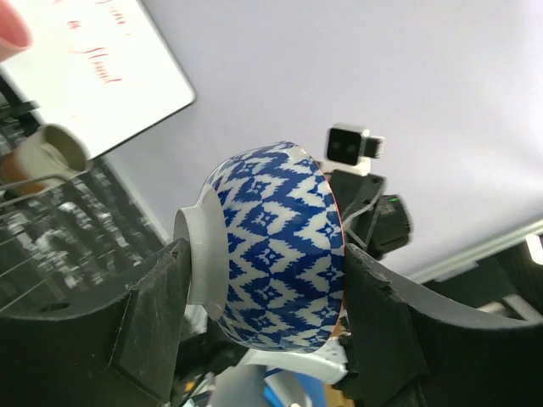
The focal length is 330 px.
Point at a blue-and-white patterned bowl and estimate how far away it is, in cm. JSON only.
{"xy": [263, 226], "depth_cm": 13.1}
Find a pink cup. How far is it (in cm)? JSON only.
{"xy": [15, 38], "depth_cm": 40.1}
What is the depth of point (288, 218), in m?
0.130
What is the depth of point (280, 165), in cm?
14.3
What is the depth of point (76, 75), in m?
0.556
